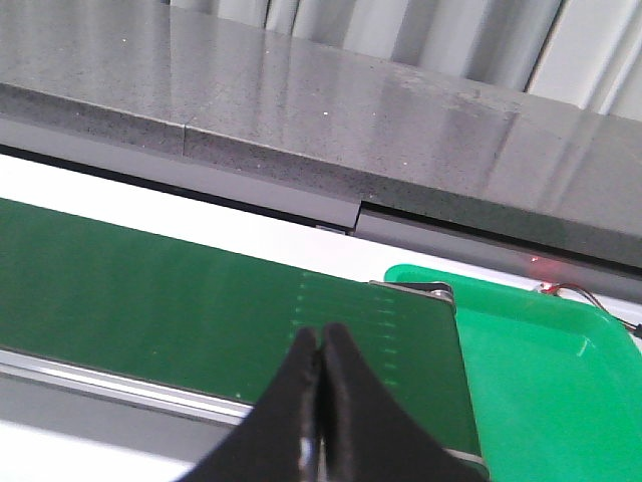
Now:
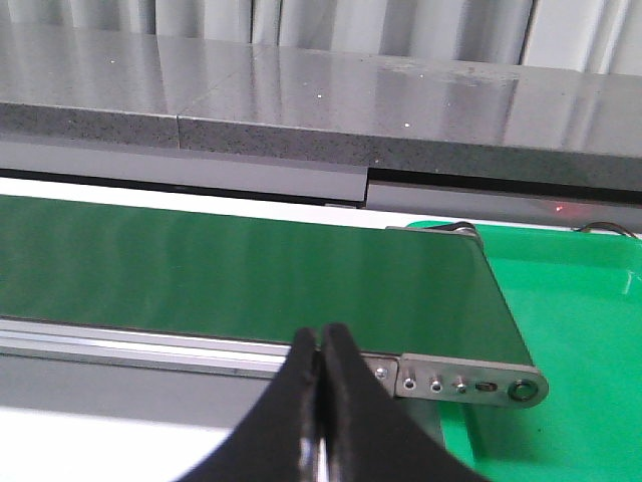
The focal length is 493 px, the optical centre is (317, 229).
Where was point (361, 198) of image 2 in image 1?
[351, 224]
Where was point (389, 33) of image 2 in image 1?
[403, 41]
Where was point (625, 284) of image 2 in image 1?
[580, 348]
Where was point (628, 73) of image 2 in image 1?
[627, 116]
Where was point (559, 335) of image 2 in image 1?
[510, 399]
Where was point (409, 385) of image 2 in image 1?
hidden
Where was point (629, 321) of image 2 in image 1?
[575, 391]
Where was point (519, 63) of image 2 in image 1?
[526, 87]
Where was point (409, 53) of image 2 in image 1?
[420, 61]
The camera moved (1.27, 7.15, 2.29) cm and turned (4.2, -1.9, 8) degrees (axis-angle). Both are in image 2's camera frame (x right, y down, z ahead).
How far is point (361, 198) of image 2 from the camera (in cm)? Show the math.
Match in image 1: (351, 224)
Lens distortion: small
With the camera's turn undone = (351, 224) rotated by (-4.2, 1.9, -8) degrees = (369, 254)
Parallax in y = 254 - 198 = 56 px
Pixels from centre = 254 - 229 = 25 px
Depth = (focal length * move down - pixels from centre * move ahead) / parallax = (493 * 7.15 - 25 * 2.29) / 56 = (3524.95 - 57.25) / 56 = 3467.7 / 56 = 61.9 cm
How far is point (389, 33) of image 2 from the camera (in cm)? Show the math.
Match in image 1: (403, 41)
Lens distortion: small
With the camera's turn undone = (403, 41) rotated by (-4.2, 1.9, -8) degrees = (393, 69)
Parallax in y = 69 - 33 = 36 px
Pixels from centre = 69 - 229 = -160 px
Depth = (focal length * move down - pixels from centre * move ahead) / parallax = (493 * 7.15 - (-160) * 2.29) / 36 = (3524.95 - (-366.4)) / 36 = 3891.35 / 36 = 108.1 cm
